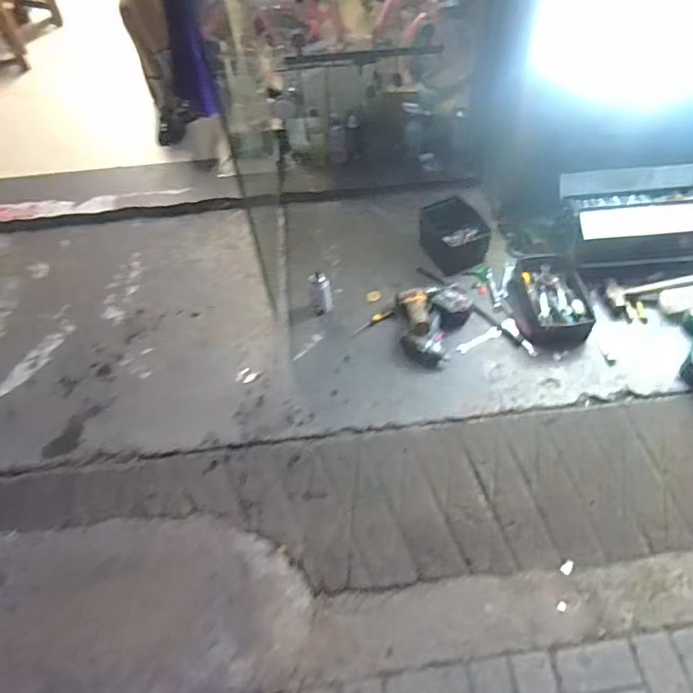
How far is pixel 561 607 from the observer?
4.262 ft

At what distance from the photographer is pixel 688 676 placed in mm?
1194

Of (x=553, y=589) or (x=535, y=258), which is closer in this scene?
(x=553, y=589)

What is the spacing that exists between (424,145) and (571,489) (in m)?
1.466

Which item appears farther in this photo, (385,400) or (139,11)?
(139,11)

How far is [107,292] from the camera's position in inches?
71.63

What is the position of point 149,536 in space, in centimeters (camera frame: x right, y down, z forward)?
(-49.9, 48.2, 135.4)

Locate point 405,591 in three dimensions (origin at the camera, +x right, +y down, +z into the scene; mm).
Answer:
(154, 629, 1338)

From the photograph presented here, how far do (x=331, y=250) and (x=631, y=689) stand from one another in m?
1.502

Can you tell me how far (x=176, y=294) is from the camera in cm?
176.3

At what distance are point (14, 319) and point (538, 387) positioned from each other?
1690 millimetres

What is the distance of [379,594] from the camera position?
1336mm

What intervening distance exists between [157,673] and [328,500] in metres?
0.543

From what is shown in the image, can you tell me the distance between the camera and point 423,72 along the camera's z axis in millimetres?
1994

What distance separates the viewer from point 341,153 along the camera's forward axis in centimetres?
210.7

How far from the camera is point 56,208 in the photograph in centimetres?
205.5

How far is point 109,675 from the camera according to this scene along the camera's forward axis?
1233 mm

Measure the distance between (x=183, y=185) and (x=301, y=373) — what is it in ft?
3.456

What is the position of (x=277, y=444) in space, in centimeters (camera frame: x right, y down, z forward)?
(-18.5, 26.1, 139.9)

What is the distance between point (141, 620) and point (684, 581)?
1.378m

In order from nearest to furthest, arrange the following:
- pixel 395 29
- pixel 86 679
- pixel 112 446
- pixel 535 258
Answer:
pixel 86 679 → pixel 112 446 → pixel 535 258 → pixel 395 29

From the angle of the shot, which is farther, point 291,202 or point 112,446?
point 291,202

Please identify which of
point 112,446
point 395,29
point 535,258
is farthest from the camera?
point 395,29
